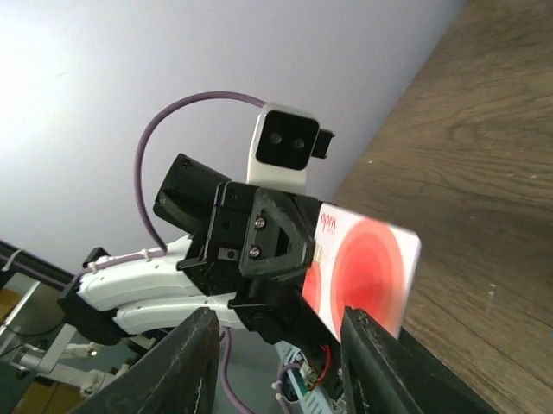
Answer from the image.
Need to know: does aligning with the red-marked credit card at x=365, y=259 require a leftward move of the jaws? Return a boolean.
False
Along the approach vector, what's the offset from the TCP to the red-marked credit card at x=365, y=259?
4.3 centimetres.
